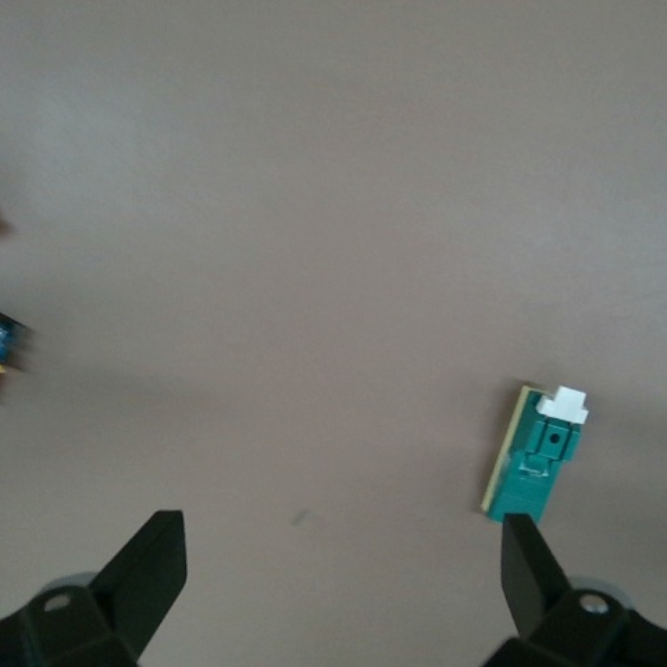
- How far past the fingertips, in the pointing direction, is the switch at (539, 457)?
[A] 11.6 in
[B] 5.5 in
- A
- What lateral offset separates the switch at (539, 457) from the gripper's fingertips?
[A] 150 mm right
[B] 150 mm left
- A
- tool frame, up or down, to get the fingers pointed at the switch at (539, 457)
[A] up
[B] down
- B
